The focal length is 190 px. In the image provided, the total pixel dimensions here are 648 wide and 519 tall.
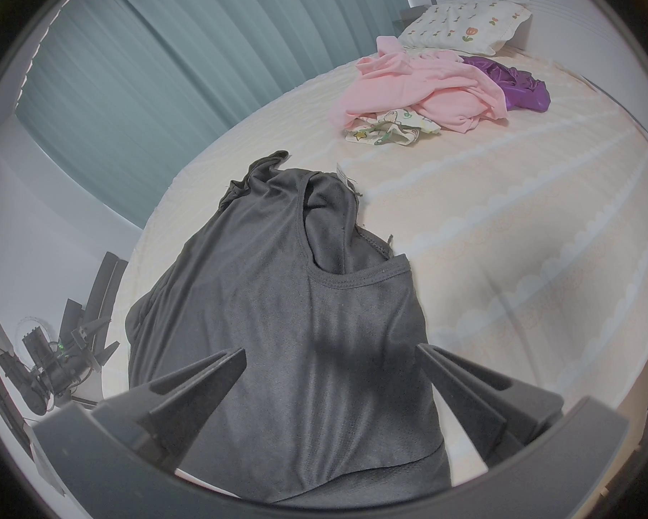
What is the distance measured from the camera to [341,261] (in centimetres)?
16.6

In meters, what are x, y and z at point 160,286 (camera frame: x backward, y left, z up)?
(-0.312, 0.345, -0.059)

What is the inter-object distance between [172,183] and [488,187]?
1.536 meters

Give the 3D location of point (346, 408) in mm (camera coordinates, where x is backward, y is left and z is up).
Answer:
(-107, -15, -103)

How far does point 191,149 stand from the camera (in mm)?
1224

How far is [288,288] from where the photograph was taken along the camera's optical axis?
0.590ft

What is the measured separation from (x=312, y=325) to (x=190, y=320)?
201 mm

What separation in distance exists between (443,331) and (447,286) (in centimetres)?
3.4

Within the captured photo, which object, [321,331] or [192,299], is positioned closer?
[321,331]

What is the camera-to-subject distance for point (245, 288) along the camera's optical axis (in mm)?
204

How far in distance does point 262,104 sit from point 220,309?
151.3 centimetres

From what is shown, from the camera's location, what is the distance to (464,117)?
0.172 metres

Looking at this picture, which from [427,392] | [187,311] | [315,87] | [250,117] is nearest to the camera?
[427,392]

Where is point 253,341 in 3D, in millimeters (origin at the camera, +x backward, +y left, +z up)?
(-168, 69, -80)

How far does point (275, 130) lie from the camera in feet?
1.502

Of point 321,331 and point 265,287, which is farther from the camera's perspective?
point 265,287

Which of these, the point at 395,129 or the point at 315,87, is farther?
the point at 315,87

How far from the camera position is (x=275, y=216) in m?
0.240

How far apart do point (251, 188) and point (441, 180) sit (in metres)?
0.274

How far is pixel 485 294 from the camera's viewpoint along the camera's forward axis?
0.109 metres

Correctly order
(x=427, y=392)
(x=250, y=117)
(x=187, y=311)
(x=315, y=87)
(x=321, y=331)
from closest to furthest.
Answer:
1. (x=427, y=392)
2. (x=321, y=331)
3. (x=187, y=311)
4. (x=315, y=87)
5. (x=250, y=117)

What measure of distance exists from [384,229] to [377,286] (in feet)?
0.202

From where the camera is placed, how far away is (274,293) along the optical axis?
0.184 m
